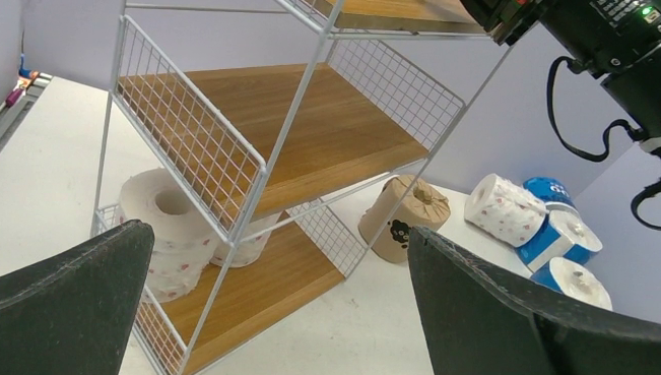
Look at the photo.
Prompt: Depth estimate for point [82, 100], please. Report lengths in millimeters. Number only.
Response: 701

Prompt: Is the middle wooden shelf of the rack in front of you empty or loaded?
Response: It is empty.

Prompt: What distance separates the shelf @ [311, 126] from point [311, 153]? Report lengths in millimeters. Number only.
Response: 47

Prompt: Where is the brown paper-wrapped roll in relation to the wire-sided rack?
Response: The brown paper-wrapped roll is next to the rack, on the white surface.

Prompt: checking depth order, the shelf @ [311, 126] or point [566, 100] nearer the camera?
Response: shelf @ [311, 126]

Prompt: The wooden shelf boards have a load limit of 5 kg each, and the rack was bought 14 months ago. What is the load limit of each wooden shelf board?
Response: 5 kg

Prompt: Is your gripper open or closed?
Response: Your gripper is open, with its two black fingers wide apart.

